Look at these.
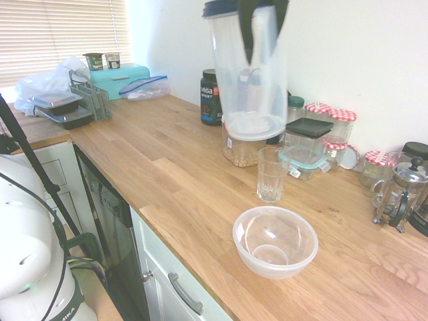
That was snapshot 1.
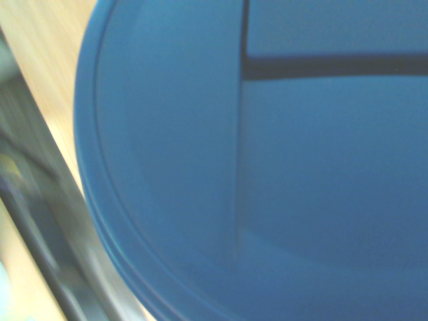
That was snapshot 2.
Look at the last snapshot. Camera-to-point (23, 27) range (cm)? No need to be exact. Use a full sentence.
The z-distance from the camera to point (23, 27) is 57 centimeters.
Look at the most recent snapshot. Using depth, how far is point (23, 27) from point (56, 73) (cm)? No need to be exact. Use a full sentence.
The direct distance between point (23, 27) and point (56, 73) works out to 9 centimeters.
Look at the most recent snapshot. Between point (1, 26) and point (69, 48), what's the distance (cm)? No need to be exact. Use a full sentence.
The distance separating point (1, 26) and point (69, 48) is roughly 10 centimeters.
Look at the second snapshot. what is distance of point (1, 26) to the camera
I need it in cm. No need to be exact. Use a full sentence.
Point (1, 26) sits 57 centimeters from the camera.
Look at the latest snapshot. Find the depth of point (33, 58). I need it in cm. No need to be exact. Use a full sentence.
In camera coordinates, point (33, 58) has a depth of 56 centimeters.
